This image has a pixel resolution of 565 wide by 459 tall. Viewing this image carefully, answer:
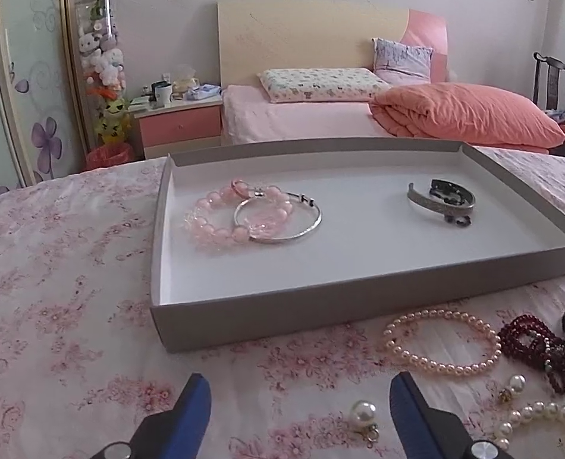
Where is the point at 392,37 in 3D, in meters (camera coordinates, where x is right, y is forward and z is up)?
(0.676, 2.067, 1.278)

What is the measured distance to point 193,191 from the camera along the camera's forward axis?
33.0cm

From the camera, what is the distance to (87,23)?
156.1 centimetres

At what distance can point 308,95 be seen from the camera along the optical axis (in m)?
1.754

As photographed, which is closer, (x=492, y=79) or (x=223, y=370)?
(x=223, y=370)

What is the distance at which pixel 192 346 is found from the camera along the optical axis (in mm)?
182

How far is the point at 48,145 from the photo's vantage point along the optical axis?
59.26 inches

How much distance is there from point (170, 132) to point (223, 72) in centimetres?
49.6

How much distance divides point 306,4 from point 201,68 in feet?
2.394

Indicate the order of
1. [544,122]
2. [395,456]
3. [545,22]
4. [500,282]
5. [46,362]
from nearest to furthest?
[395,456] → [46,362] → [500,282] → [544,122] → [545,22]

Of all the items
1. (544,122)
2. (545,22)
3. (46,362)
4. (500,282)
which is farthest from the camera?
(545,22)

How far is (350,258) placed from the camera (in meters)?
0.251

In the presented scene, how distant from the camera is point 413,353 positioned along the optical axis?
18.2 centimetres

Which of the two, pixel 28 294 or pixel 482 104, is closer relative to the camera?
pixel 28 294

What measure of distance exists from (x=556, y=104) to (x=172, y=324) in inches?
117.31

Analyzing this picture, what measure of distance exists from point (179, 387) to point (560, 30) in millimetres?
3511

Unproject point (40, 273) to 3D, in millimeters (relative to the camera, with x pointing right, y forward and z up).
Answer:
(-194, 244, -26)

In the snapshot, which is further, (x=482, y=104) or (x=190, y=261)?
(x=482, y=104)

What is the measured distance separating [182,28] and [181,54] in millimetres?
163

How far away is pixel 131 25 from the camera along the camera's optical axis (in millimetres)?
1778

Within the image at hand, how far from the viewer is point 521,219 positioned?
0.304 metres

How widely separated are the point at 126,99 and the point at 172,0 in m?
0.651

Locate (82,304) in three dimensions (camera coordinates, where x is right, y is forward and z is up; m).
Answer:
(-0.135, 0.215, -0.045)
